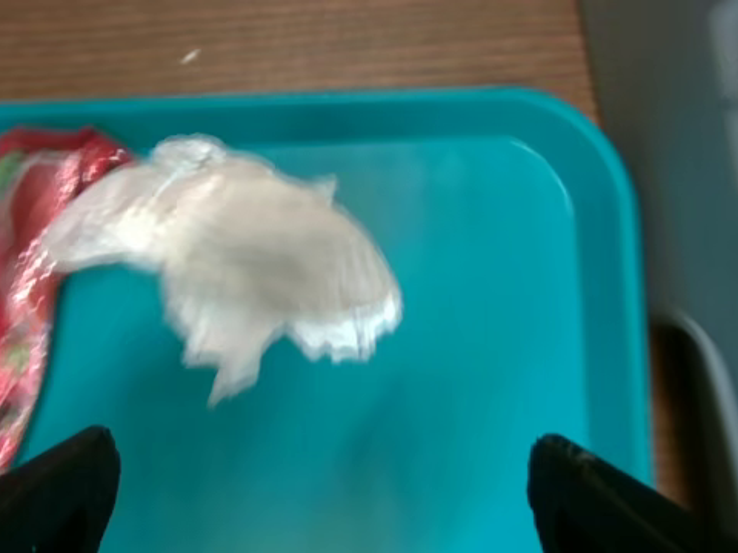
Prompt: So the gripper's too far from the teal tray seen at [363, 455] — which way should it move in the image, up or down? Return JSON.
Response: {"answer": "down"}

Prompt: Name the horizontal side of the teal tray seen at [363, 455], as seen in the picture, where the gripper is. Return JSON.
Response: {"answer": "left"}

